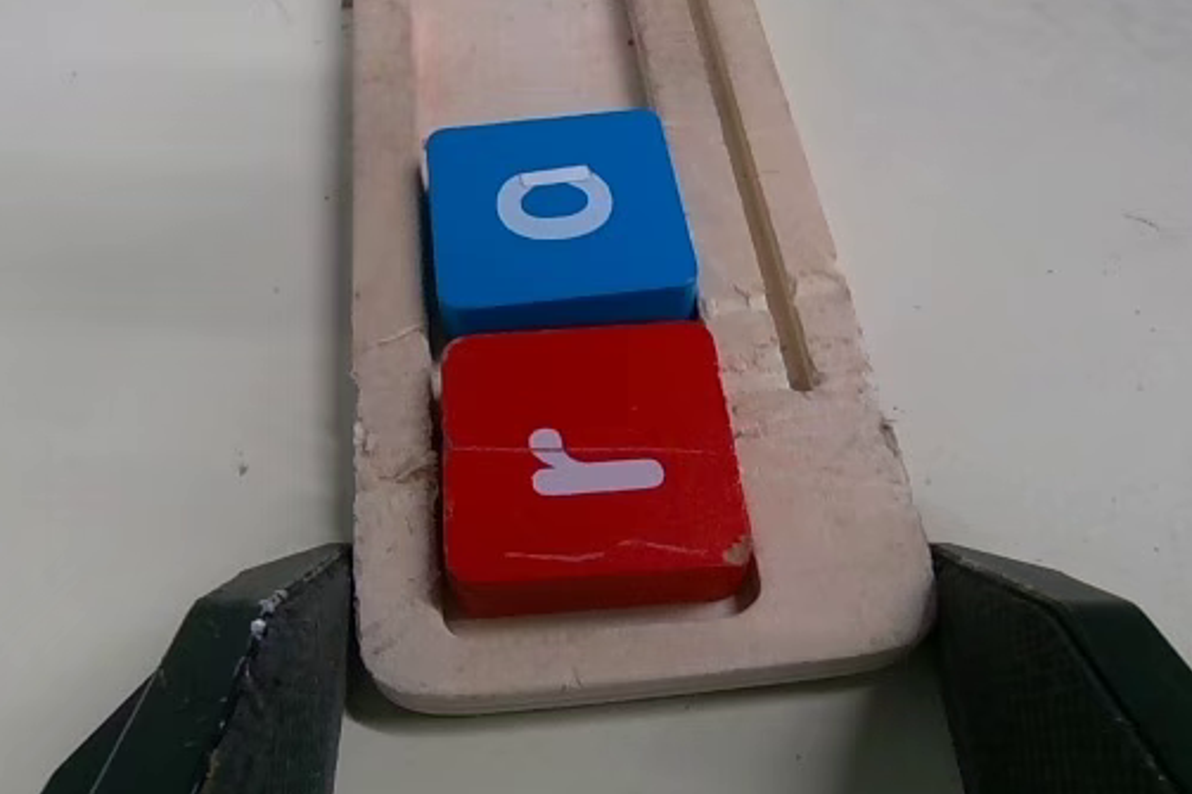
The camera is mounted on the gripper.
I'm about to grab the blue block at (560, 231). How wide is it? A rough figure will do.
around 3 centimetres
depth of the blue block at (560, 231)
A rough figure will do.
around 11 centimetres
